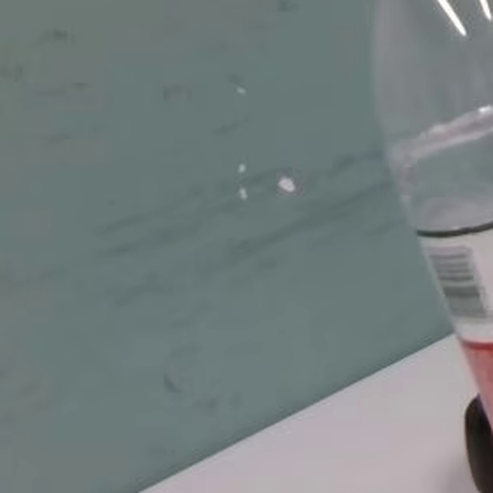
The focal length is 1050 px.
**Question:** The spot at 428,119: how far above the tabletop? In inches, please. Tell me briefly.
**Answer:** Relative to the tabletop, the height of the spot at 428,119 is 6.3 inches.

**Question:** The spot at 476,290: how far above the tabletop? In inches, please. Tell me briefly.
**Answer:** Relative to the tabletop, the height of the spot at 476,290 is 4.3 inches.

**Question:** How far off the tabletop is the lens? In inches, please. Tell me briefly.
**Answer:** The camera is 7.6 inches above the tabletop.

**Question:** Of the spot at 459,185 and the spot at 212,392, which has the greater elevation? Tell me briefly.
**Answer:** Of the spot at 459,185 and the spot at 212,392, the spot at 459,185 is higher.

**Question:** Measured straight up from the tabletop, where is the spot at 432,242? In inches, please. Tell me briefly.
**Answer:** The spot at 432,242 is 4.9 inches above the tabletop.

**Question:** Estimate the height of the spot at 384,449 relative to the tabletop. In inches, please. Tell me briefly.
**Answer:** Measured up from the tabletop, the spot at 384,449 is at 0.0 inches.

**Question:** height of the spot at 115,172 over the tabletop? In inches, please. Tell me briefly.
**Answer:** Relative to the tabletop, the height of the spot at 115,172 is 6.5 inches.

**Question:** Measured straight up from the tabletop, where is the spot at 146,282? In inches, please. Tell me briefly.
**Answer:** Measured up from the tabletop, the spot at 146,282 is at 4.1 inches.

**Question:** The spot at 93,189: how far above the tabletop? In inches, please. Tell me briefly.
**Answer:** Measured up from the tabletop, the spot at 93,189 is at 6.3 inches.

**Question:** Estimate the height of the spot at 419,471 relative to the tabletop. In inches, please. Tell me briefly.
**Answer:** Relative to the tabletop, the height of the spot at 419,471 is 0.0 inches.

